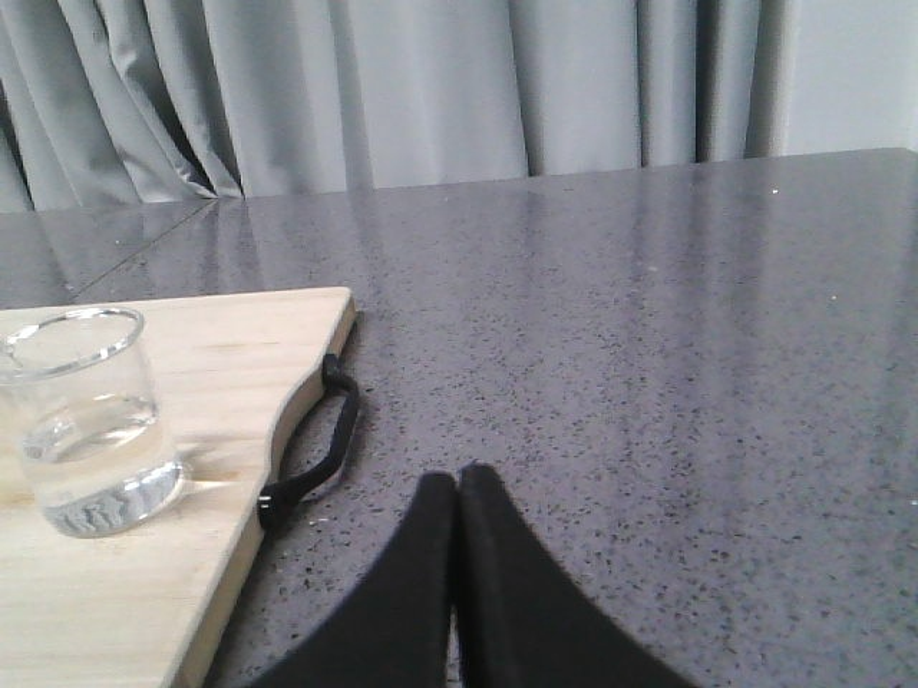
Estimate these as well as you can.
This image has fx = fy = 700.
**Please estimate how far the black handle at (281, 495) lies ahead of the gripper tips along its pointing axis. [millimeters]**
Around 109 millimeters to go.

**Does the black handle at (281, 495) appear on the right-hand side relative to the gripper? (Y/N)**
N

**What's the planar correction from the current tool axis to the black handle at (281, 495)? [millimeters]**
Go 62 millimeters to the left and 68 millimeters down.

